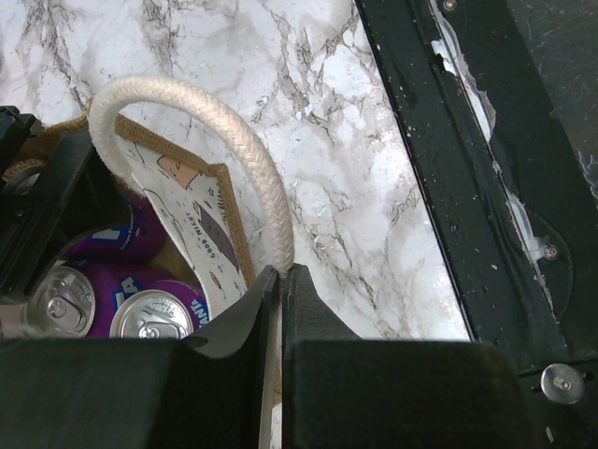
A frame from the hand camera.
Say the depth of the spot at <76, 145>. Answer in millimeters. 197
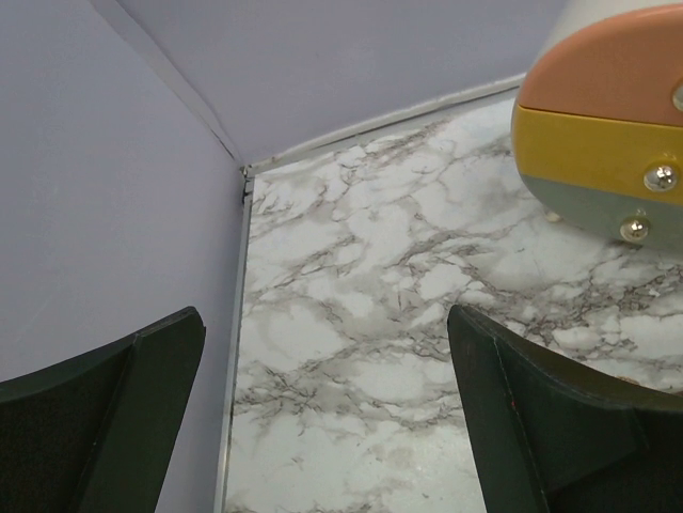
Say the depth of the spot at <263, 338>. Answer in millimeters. 529
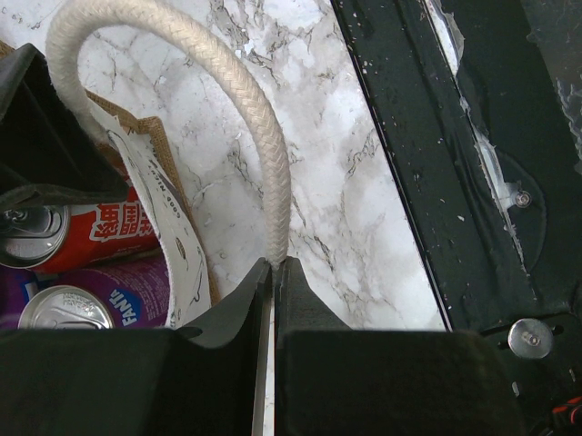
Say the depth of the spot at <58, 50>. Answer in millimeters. 111
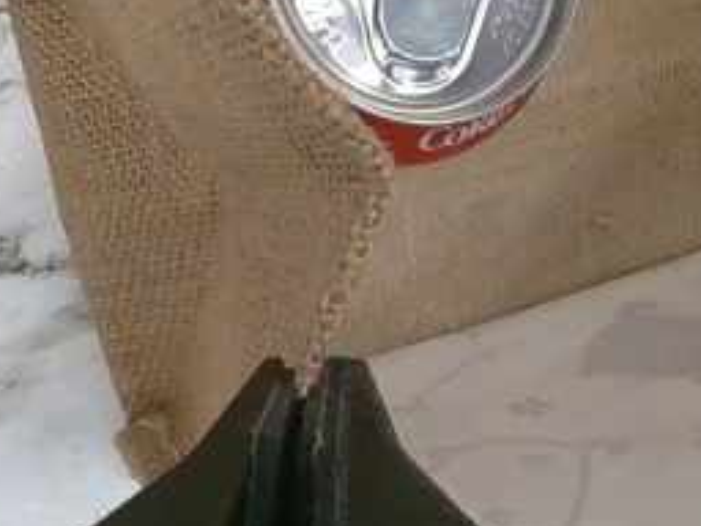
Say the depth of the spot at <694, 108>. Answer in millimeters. 311
